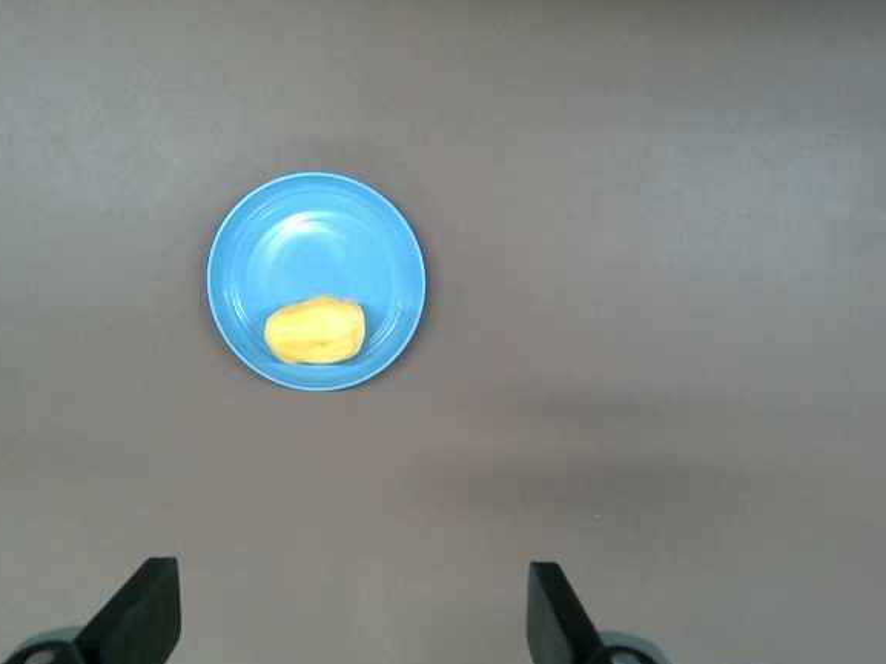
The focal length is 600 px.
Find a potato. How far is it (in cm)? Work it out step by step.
Position in the image: (315, 329)
Edges: (264, 331), (364, 331)
Apparent size = 364 - 264 = 100 px
True size ~ 8.9 cm
Depth = focal length * true size / apparent size = 600 * 8.9 / 100 = 53.4 cm
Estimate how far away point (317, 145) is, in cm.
54.4
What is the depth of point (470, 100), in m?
0.541
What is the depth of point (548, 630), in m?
0.127
